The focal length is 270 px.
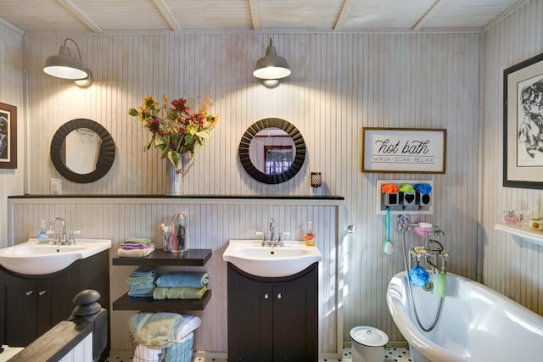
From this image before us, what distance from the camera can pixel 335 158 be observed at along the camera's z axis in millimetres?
2451

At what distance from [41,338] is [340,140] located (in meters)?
2.25

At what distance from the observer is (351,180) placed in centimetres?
245

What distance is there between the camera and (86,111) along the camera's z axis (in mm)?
2502

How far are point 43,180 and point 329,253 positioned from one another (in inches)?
104

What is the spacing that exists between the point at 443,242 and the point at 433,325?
2.32 ft

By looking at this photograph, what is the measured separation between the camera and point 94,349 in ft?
3.33

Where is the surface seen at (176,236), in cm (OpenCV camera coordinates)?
(-76, 44, 218)

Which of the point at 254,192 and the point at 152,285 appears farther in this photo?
the point at 254,192

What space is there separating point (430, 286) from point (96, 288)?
103 inches

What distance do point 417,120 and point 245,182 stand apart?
5.37 feet

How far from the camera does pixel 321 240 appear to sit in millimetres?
2271

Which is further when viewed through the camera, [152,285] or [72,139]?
[72,139]

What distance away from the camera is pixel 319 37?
245 cm

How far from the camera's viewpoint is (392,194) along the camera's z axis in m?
2.36

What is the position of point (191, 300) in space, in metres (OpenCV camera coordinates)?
(-0.60, 0.89, 2.05)

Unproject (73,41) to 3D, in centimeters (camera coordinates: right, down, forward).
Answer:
(-177, -124, 245)

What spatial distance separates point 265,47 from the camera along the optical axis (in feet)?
8.05

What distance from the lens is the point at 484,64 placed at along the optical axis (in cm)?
240

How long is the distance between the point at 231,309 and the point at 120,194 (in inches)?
56.6
